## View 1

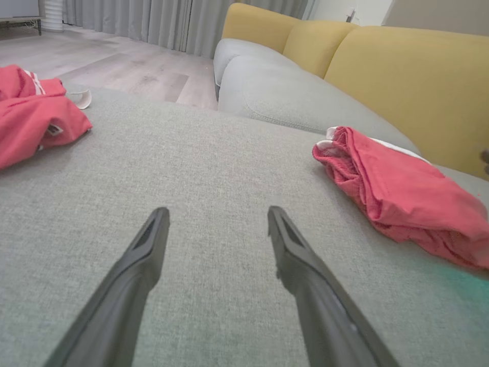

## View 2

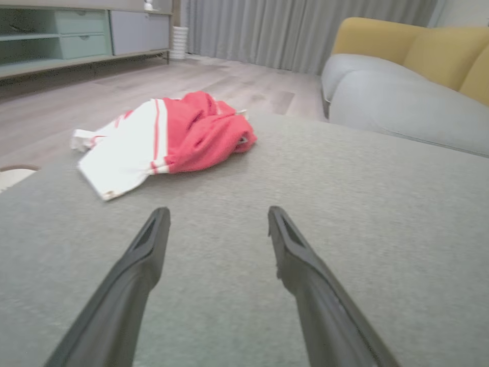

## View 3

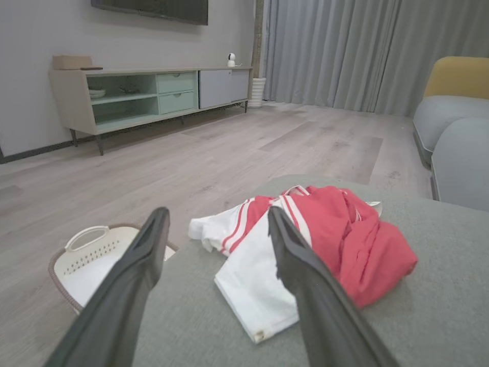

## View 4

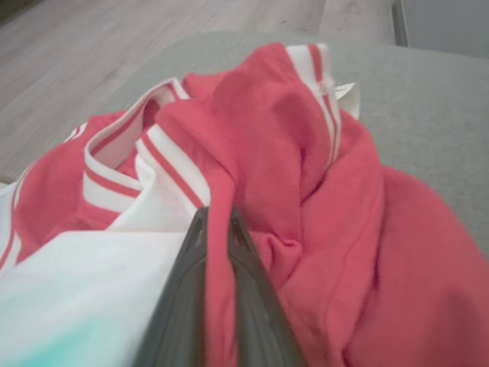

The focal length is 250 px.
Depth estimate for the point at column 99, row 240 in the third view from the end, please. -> About 17.9 cm from the camera.
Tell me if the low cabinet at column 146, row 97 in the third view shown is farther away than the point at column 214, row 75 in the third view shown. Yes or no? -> no
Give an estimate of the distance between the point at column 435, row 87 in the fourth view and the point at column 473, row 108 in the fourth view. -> My estimate is 3.2 cm.
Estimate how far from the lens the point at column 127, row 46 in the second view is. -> 205.7 cm from the camera.
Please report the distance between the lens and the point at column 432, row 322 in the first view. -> Estimated at 18.2 cm.
